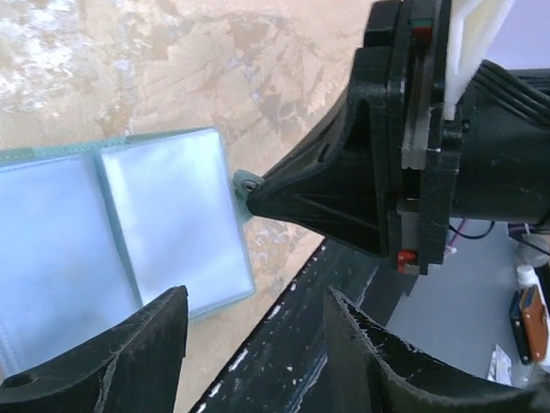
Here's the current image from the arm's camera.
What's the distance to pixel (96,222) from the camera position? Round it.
18 cm.
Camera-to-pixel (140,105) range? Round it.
23 cm.
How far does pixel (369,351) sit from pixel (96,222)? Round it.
14 cm.
